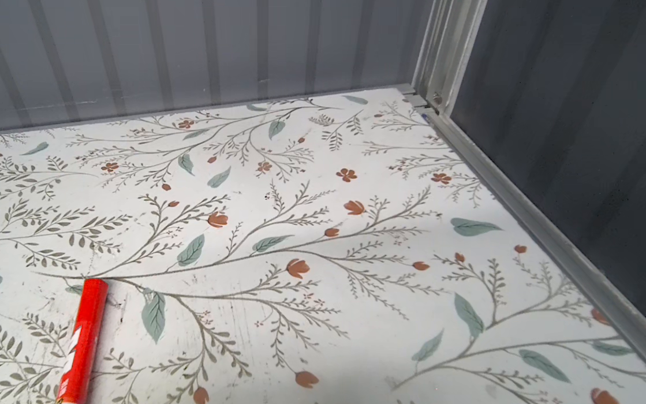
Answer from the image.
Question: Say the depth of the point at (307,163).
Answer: roughly 13.9 in

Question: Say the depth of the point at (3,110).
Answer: roughly 15.0 in

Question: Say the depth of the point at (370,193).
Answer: roughly 12.9 in

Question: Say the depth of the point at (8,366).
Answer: roughly 7.2 in

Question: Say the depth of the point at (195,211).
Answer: roughly 11.6 in

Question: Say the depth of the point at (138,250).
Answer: roughly 10.2 in

